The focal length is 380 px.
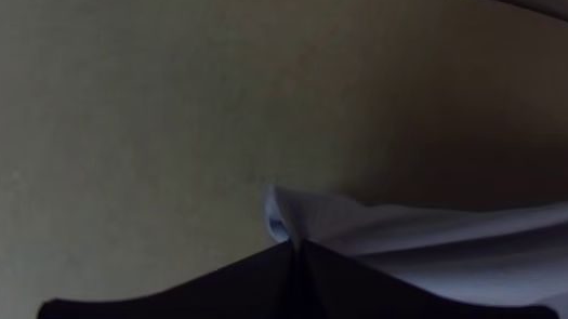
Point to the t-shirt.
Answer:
(496, 260)

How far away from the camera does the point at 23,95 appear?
20.3cm

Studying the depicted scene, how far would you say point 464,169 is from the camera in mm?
201

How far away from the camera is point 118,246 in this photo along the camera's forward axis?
0.18 m

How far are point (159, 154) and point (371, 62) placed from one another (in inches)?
5.24

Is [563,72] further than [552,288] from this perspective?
Yes

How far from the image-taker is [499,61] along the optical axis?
0.735 ft

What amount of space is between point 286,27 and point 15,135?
18.8 centimetres

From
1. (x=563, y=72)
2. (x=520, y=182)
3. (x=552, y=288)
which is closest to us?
(x=552, y=288)

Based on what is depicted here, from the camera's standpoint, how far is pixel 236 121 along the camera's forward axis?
0.20m

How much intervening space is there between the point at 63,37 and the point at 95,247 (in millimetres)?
141

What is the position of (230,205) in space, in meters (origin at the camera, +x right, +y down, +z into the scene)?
(-0.027, 0.024, 0.190)

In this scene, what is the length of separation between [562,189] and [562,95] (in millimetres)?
76

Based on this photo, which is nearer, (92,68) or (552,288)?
(552,288)

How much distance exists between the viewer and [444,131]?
206mm

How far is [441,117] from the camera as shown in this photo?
0.683ft

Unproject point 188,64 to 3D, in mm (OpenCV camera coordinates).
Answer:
(-56, -55, 209)

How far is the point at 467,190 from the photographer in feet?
0.65
